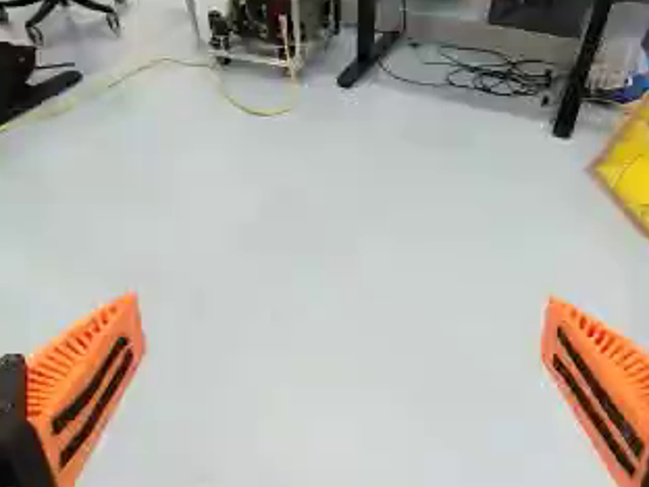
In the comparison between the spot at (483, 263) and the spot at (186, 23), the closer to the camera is the spot at (483, 263).
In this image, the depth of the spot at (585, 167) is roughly 5.3 feet.
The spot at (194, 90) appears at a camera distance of 6.6 feet.
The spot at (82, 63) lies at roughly 7.2 feet from the camera.
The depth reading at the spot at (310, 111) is 6.2 feet.
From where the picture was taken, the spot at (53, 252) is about 4.5 feet away.
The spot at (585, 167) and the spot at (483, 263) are 2.0 feet apart.
